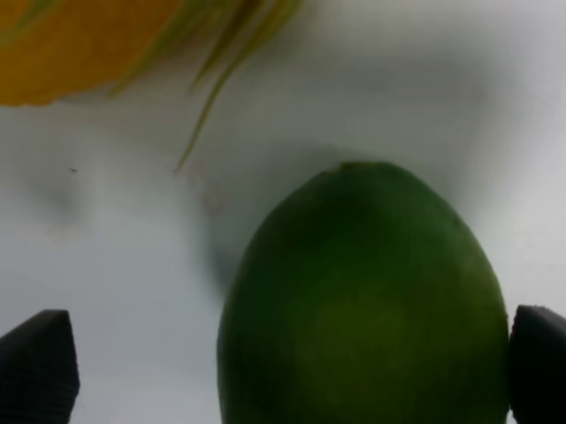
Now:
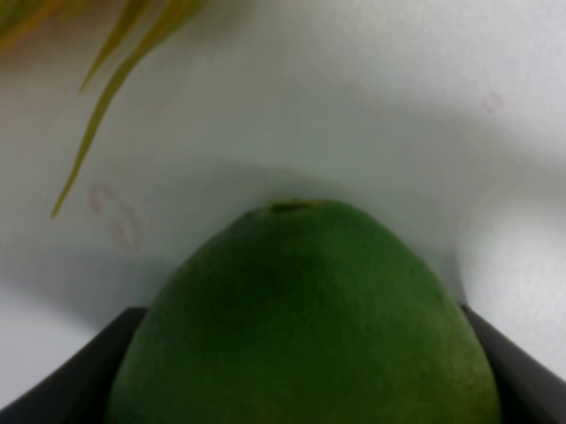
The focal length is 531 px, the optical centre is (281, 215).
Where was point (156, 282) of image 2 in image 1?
[231, 242]
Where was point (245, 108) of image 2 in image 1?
[305, 105]
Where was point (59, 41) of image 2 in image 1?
[176, 58]
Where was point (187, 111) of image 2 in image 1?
[263, 108]
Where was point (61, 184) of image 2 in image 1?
[167, 163]
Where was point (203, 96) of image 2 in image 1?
[275, 97]
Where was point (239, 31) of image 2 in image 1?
[303, 49]
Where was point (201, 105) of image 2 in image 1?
[273, 103]
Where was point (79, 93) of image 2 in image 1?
[186, 95]
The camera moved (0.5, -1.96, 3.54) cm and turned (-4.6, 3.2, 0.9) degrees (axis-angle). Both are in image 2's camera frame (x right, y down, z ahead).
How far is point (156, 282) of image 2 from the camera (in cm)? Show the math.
Same point in image 1: (231, 242)
Lens distortion: small
Without the rotation = (231, 242) rotated by (4.6, -3.2, -0.9) degrees = (201, 200)
Disparity in y = 200 - 282 = -82 px
Pixels from centre = 200 - 215 = -15 px
Depth = (focal length * move down - pixels from centre * move ahead) / disparity = (531 * (-1.96) - (-15) * 3.54) / (-82) = (-1040.76 - (-53.1)) / (-82) = -987.66 / (-82) = 12.0 cm
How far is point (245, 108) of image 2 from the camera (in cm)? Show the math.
Same point in image 1: (305, 105)
Lens distortion: small
Without the rotation = (305, 105) rotated by (4.6, -3.2, -0.9) degrees = (273, 60)
Disparity in y = 60 - 108 = -48 px
Pixels from centre = 60 - 215 = -155 px
Depth = (focal length * move down - pixels from centre * move ahead) / disparity = (531 * (-1.96) - (-155) * 3.54) / (-48) = (-1040.76 - (-548.7)) / (-48) = -492.06 / (-48) = 10.3 cm
